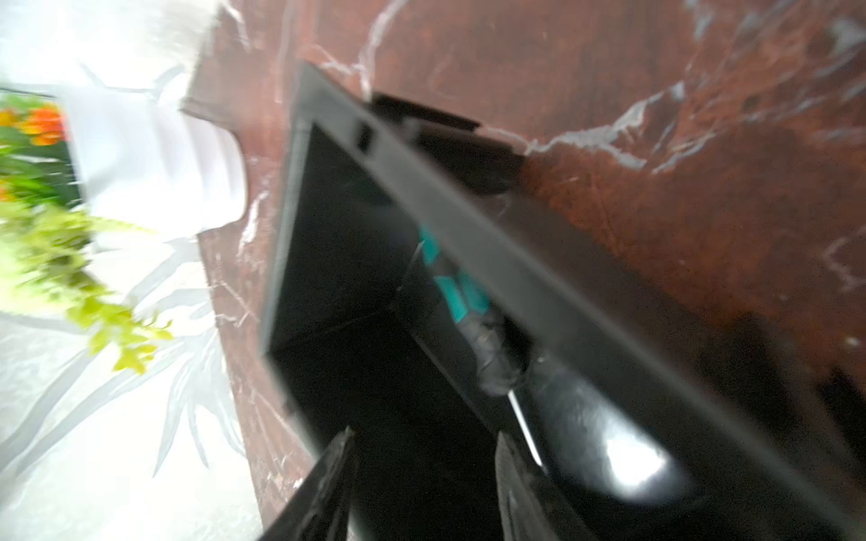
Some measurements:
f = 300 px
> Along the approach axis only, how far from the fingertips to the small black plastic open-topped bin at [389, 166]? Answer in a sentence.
Measured along the approach axis, the fingertips are short of the small black plastic open-topped bin at [389, 166] by 0.011 m.
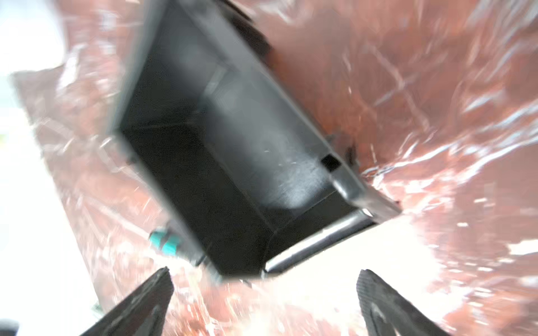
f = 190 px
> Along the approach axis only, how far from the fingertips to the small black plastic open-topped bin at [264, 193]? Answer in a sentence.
Measured along the approach axis, the fingertips are short of the small black plastic open-topped bin at [264, 193] by 0.100 m.
